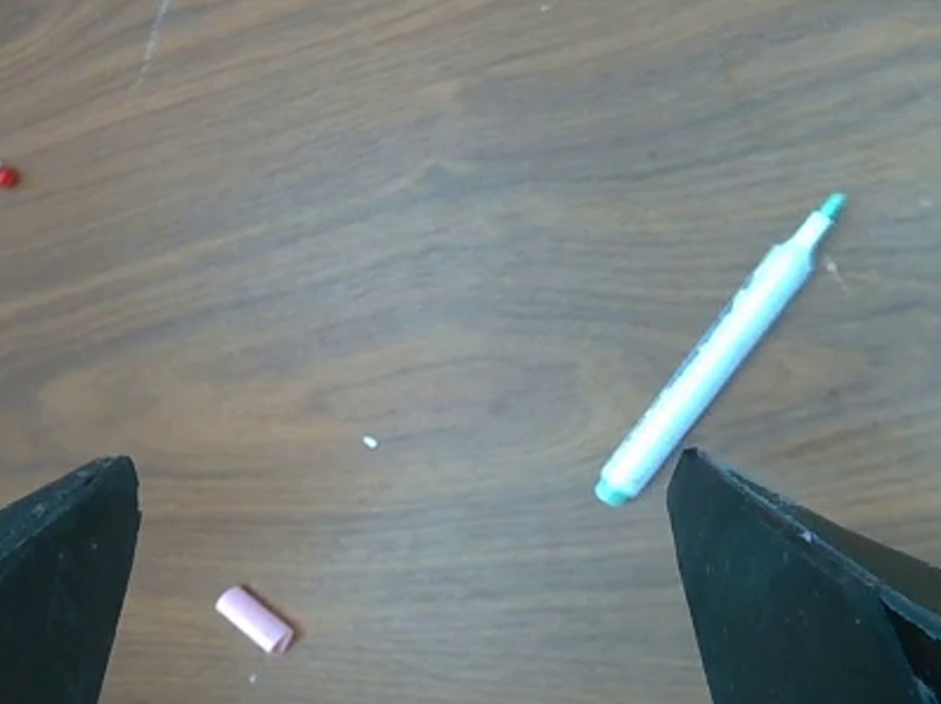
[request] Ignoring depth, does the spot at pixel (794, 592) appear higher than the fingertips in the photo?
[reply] No.
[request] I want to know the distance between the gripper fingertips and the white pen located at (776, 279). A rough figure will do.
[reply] Around 16 centimetres.
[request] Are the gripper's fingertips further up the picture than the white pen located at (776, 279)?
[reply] No.
